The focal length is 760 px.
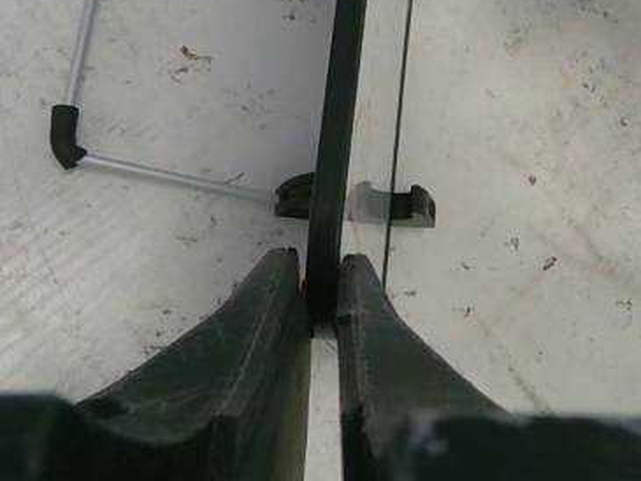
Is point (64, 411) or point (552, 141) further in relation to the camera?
point (552, 141)

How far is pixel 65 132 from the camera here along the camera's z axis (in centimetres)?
31.3

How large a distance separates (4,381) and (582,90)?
32.6 cm

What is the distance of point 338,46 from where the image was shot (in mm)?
133

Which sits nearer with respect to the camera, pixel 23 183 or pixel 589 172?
pixel 23 183

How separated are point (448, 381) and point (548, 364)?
1.052ft

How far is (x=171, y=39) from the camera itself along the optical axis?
0.340 metres

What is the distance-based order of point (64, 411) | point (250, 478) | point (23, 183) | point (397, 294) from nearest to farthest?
point (64, 411)
point (250, 478)
point (23, 183)
point (397, 294)

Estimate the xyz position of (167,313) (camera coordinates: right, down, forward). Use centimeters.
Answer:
(-6.3, 3.0, 32.3)

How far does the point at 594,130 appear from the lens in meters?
0.419

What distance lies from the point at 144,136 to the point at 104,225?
0.140 feet

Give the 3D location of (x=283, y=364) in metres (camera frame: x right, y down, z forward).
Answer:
(-0.005, 0.016, 0.100)

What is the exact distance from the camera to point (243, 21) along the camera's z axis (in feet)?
1.159

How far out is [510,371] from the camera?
1.238 feet

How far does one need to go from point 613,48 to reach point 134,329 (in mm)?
312

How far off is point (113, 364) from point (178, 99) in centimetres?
11.7

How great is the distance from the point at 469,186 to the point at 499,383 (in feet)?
0.322

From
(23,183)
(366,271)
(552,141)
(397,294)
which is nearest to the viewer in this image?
(366,271)

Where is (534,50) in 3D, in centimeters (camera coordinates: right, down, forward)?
(12.0, -10.6, 41.3)

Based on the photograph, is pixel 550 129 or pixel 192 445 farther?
pixel 550 129

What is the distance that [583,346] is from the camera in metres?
0.395

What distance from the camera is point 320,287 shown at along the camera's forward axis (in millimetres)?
131

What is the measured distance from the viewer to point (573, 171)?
0.409 meters
